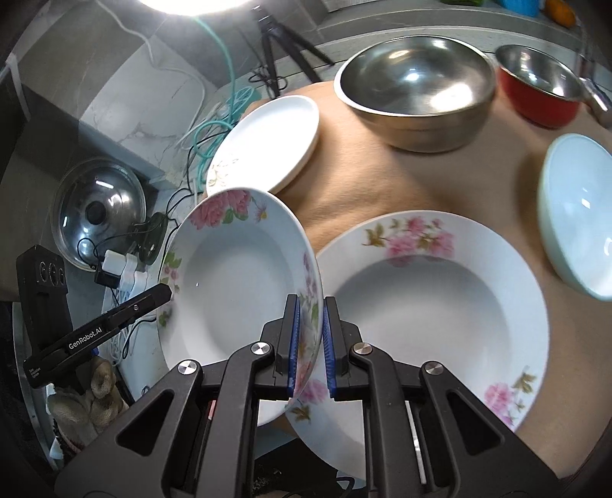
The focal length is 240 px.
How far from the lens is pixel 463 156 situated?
0.544 ft

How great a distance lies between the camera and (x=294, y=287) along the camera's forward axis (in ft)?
0.459

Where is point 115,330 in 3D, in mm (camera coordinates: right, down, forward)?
(-139, 64, 120)

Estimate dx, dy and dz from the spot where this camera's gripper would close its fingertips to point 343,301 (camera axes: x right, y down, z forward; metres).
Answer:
(0.026, 0.007, 0.042)

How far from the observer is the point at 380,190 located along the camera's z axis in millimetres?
198

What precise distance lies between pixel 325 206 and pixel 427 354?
0.156 metres

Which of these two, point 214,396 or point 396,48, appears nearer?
point 214,396

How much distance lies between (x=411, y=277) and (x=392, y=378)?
105mm

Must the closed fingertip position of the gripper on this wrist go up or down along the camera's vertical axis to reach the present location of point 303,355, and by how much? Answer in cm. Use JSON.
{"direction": "down", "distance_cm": 2.0}

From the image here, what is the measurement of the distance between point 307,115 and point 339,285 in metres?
0.206

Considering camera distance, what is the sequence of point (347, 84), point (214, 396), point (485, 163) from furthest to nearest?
1. point (347, 84)
2. point (485, 163)
3. point (214, 396)

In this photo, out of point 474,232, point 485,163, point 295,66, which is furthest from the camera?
point 295,66

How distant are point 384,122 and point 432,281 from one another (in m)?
0.116

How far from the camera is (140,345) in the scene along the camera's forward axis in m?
0.395

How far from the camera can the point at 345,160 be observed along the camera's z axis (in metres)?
0.229

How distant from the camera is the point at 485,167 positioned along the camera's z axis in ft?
0.500

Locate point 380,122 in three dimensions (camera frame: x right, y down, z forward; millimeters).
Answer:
(53, -86, 149)

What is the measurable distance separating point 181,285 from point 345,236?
0.501 feet

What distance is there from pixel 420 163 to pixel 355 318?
0.144 m

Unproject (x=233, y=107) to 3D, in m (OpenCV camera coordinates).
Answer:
(-0.162, -0.300, 0.445)

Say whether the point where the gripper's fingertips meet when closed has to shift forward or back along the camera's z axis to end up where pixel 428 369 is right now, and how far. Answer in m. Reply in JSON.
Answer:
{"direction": "back", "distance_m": 0.065}

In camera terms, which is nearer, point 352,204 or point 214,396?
point 214,396

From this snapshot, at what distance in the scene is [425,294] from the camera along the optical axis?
5.89 inches

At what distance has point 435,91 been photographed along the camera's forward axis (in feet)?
0.553

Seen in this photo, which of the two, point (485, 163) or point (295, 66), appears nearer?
point (485, 163)

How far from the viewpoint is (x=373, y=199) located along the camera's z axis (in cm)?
20.0

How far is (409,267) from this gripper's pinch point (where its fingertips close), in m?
0.077
